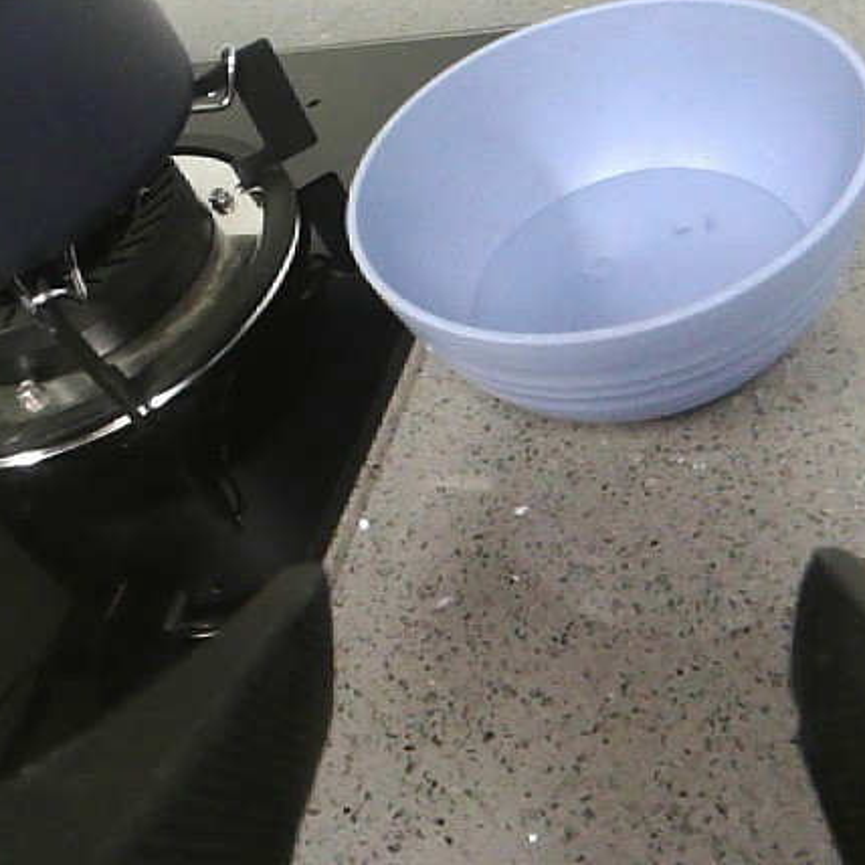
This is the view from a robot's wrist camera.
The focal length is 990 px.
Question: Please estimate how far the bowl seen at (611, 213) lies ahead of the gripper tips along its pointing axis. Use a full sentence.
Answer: Only counting the approach direction, the bowl is forward of the fingertip plane by 24.4 cm.

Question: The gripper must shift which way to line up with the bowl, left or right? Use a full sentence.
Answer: The lateral correction needed for the bowl is to the right.

